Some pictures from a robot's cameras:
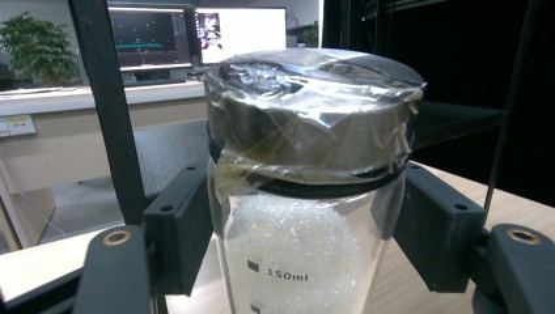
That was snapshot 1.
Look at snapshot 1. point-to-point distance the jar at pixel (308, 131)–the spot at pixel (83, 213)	189.2 centimetres
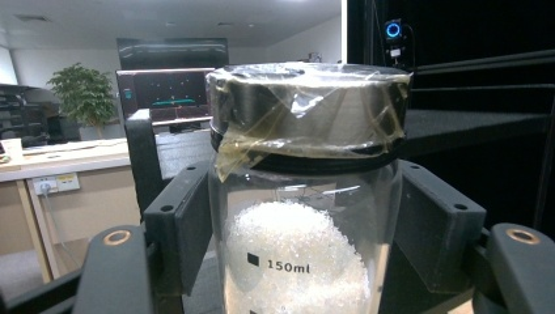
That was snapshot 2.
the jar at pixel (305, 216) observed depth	6.6 centimetres
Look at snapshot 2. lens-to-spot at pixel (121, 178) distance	127.6 centimetres
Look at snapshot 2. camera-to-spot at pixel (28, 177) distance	117.0 centimetres
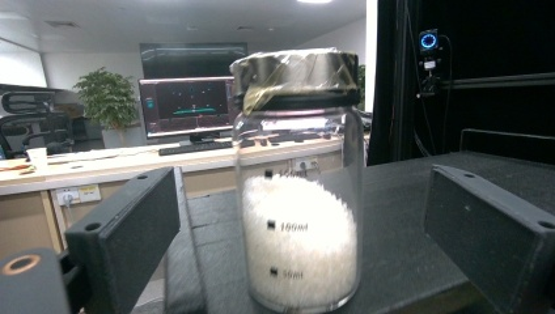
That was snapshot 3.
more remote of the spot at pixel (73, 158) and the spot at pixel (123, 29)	the spot at pixel (123, 29)
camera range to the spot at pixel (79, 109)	433.9 centimetres
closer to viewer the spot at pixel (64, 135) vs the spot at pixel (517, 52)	the spot at pixel (517, 52)
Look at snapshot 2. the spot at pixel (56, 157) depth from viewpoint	125.8 centimetres
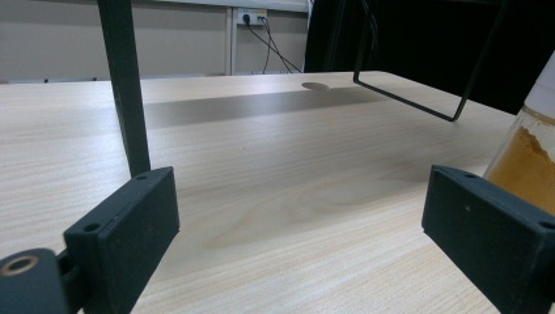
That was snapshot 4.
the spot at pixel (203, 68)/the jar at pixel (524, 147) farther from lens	the spot at pixel (203, 68)
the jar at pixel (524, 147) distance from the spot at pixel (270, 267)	18.7 centimetres
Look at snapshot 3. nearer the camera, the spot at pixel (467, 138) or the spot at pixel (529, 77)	the spot at pixel (467, 138)
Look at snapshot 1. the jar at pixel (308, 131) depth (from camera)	5.4 centimetres
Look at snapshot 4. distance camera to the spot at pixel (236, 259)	16.3 centimetres
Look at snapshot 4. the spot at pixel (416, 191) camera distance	24.4 centimetres
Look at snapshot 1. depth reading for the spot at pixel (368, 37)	116.1 centimetres
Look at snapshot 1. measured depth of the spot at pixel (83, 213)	156.9 centimetres
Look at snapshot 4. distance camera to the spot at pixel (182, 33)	127.4 centimetres
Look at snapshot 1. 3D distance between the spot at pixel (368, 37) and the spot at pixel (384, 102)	125.6 centimetres
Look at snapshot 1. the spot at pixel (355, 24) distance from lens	114.1 centimetres
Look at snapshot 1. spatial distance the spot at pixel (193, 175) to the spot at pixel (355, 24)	123.2 centimetres
